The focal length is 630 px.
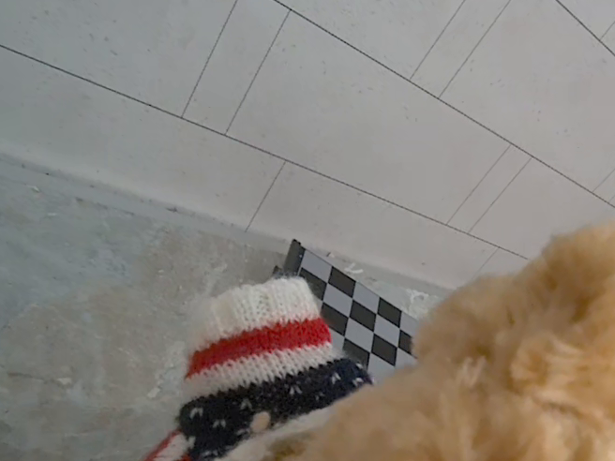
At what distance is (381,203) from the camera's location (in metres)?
0.722

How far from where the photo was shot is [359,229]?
740 millimetres

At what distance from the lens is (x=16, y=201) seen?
0.559 meters

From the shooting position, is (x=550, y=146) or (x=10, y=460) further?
(x=550, y=146)

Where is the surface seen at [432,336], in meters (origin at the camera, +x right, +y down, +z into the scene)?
(0.016, 0.013, 0.083)

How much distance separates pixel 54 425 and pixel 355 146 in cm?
36.0

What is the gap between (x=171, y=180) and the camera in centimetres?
65.4

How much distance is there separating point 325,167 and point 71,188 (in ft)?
0.713

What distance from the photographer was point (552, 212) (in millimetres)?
788

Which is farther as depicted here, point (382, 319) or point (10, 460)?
point (382, 319)

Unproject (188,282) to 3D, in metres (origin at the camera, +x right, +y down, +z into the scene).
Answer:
(-0.094, 0.046, 0.586)

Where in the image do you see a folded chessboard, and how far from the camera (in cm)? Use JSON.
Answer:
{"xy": [361, 317], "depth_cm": 60.8}

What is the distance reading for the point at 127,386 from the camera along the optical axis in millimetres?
486

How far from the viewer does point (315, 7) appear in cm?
57.4

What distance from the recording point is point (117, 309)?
0.530 metres

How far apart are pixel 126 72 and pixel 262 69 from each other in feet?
0.329

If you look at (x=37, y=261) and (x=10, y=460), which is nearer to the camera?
(x=10, y=460)

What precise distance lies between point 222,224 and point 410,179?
196mm
